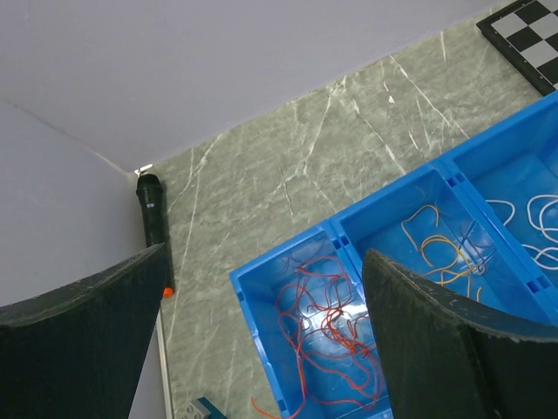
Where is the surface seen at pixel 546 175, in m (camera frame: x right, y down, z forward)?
(0.367, -0.050, 0.461)

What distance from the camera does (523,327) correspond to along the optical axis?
65 millimetres

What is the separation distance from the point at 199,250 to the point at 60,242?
21.8cm

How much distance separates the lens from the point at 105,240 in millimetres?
607

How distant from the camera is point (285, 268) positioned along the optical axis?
0.49 metres

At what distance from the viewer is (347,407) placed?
458mm

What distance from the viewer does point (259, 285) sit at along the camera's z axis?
499mm

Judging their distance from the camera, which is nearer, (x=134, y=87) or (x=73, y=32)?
(x=73, y=32)

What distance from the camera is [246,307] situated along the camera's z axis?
1.430ft

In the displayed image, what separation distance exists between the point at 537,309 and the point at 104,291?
40.5 centimetres

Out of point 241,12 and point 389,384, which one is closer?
point 389,384

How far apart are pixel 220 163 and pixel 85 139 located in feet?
0.83

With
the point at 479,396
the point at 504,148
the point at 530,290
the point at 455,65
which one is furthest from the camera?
the point at 455,65

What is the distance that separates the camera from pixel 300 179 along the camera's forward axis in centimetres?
59.4

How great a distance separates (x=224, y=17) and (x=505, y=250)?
468 mm

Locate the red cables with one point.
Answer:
[332,331]

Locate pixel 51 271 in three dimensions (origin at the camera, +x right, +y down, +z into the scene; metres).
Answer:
(-0.325, 0.087, 0.487)

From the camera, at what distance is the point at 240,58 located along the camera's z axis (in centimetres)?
55.5
